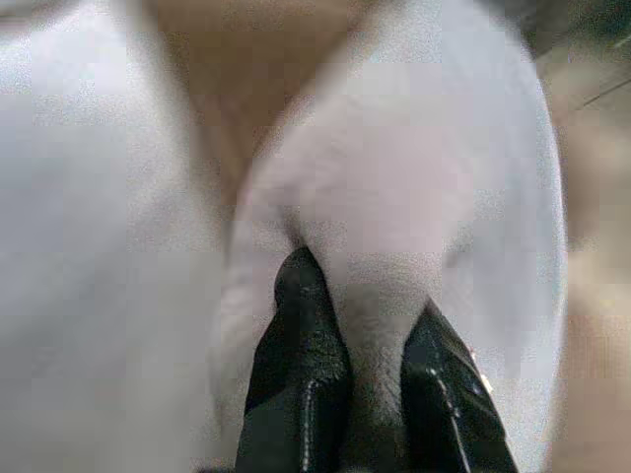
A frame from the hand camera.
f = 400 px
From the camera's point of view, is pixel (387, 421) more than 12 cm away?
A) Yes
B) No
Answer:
B
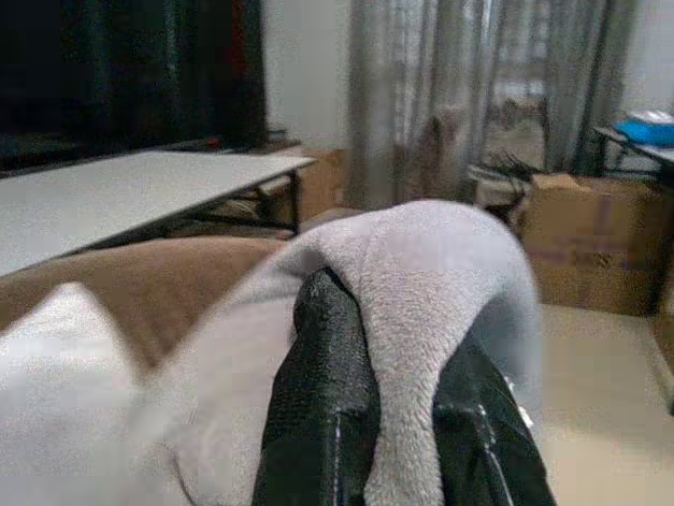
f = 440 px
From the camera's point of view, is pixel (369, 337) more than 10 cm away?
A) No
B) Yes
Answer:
A
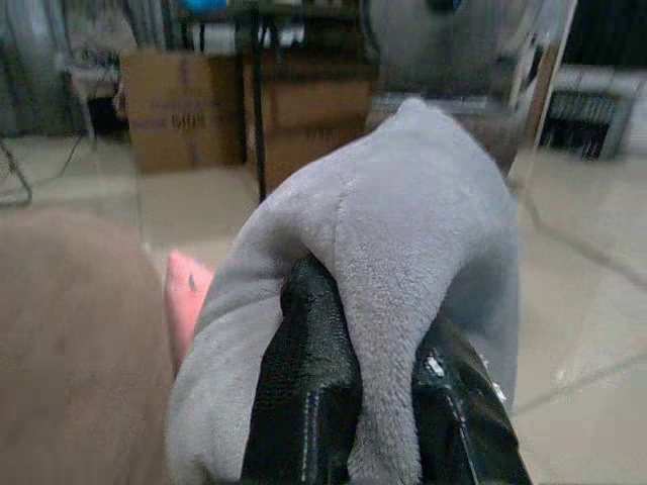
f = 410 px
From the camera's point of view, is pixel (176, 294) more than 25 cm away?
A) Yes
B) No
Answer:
A
